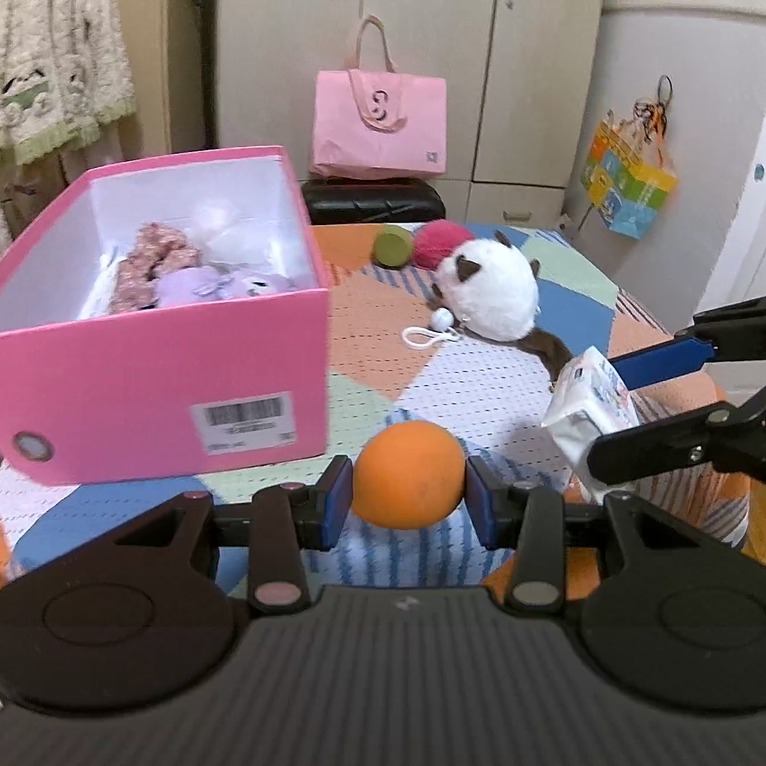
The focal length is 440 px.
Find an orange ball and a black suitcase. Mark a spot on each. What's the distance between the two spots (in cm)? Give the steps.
Orange ball: at (410, 469), depth ≈ 14.1 cm
Black suitcase: at (335, 200), depth ≈ 94.1 cm
Difference in the image plane ≈ 43.3 cm
Depth difference = 94.1 - 14.1 = 80.0 cm
Total distance = sqrt(difference in the image plane^2 + depth difference^2) = sqrt(43.3^2 + 80.0^2) = 91.0 cm
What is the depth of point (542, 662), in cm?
4.5
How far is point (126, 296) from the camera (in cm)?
30.4
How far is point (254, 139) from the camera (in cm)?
96.2
